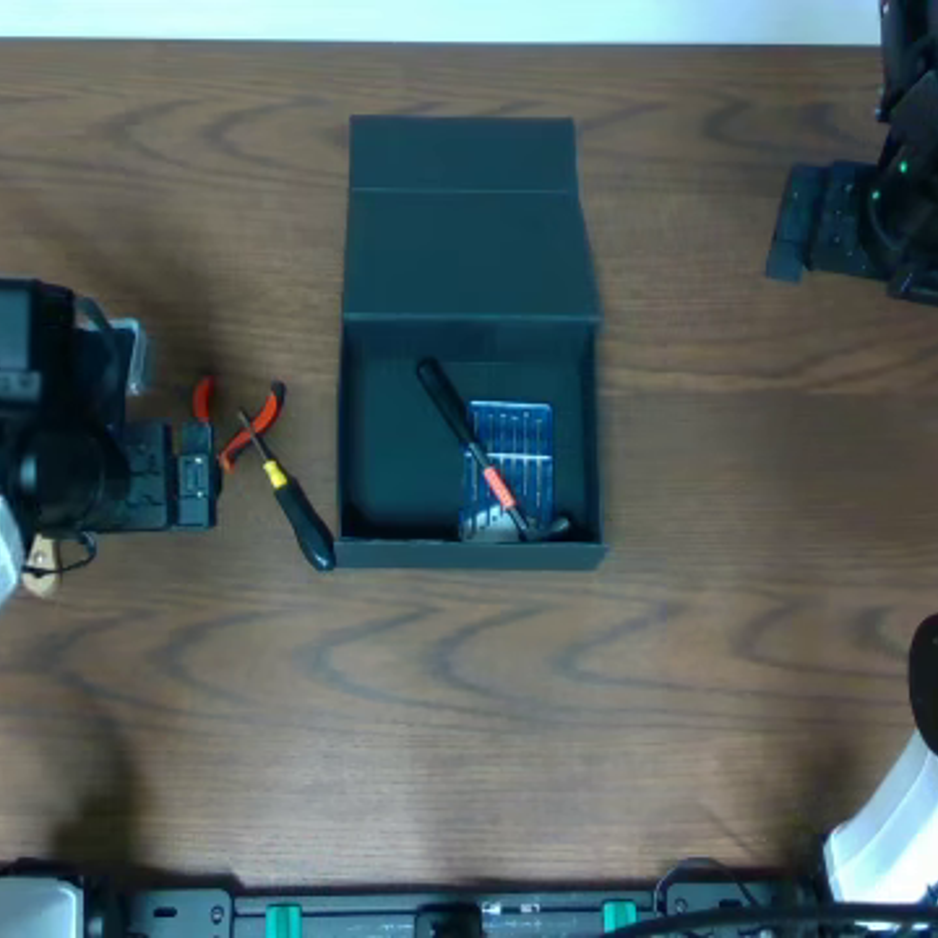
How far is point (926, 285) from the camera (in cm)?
67.0
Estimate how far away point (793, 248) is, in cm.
71.0
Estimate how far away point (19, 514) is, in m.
0.545
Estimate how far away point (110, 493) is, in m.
0.688
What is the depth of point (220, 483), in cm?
78.7
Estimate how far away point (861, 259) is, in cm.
67.7
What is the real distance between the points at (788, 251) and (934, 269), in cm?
8.4
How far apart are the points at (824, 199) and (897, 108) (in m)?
0.081
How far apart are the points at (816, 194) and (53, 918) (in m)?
0.599
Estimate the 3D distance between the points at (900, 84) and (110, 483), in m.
0.471
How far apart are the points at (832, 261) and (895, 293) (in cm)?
4.3
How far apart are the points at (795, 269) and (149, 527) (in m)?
0.413
